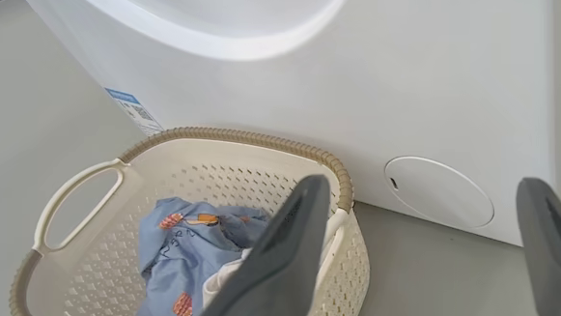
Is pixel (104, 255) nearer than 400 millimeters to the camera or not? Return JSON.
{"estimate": false}

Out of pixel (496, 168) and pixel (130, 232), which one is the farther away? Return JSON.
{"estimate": "pixel (130, 232)"}

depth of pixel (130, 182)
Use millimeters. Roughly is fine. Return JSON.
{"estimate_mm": 545}

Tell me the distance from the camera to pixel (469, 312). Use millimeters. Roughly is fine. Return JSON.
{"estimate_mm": 404}

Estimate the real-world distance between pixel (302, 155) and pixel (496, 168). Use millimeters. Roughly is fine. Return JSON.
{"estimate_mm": 185}

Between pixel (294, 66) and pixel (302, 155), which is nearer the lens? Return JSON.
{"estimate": "pixel (294, 66)"}

